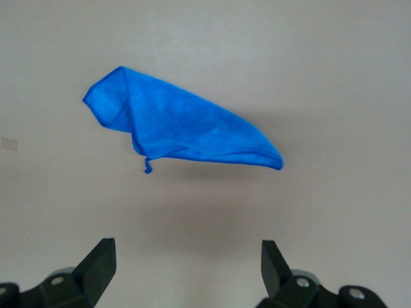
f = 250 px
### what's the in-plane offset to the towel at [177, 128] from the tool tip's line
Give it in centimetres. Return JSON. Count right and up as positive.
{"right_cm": -4.0, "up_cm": 7.4}

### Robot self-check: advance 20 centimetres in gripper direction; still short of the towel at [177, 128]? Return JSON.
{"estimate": true}

